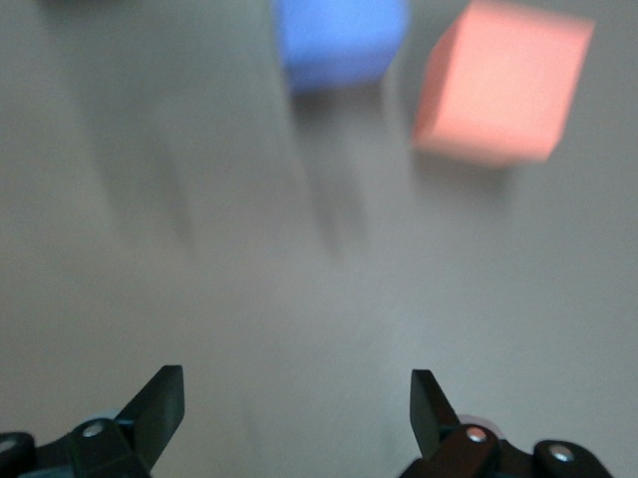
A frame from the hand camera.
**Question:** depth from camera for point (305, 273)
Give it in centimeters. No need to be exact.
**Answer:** 26 centimeters

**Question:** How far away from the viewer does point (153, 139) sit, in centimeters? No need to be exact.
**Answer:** 25 centimeters

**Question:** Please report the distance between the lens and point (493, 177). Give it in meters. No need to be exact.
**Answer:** 0.26 meters

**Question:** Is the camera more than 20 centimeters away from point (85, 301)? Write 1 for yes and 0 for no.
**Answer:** 1

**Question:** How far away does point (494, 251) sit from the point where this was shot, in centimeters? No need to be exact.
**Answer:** 26 centimeters

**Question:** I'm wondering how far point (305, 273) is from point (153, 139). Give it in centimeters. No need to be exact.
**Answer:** 13 centimeters

